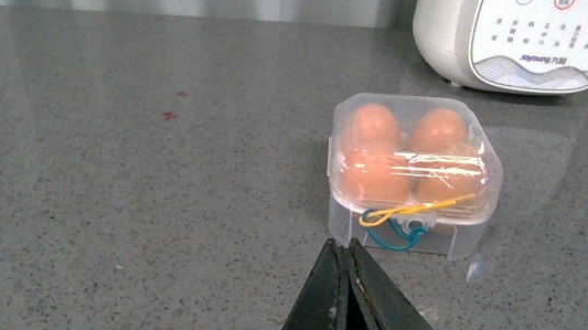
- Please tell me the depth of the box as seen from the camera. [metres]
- about 0.244 meters
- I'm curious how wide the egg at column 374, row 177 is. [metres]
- about 0.039 meters
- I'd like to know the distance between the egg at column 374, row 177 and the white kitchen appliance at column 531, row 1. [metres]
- about 0.278 meters
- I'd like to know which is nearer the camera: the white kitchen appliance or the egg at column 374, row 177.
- the egg
